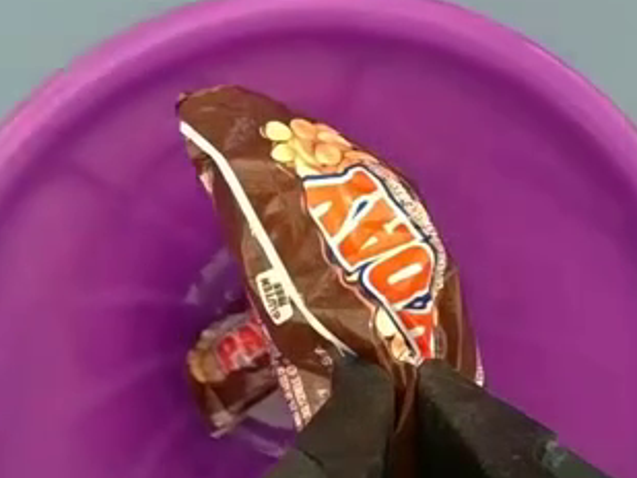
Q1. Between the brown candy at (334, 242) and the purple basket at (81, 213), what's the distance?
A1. 6.2 centimetres

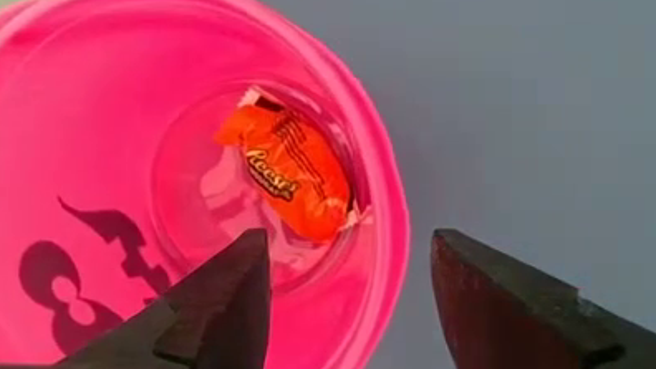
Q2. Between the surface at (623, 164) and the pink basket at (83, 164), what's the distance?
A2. 22.6 centimetres

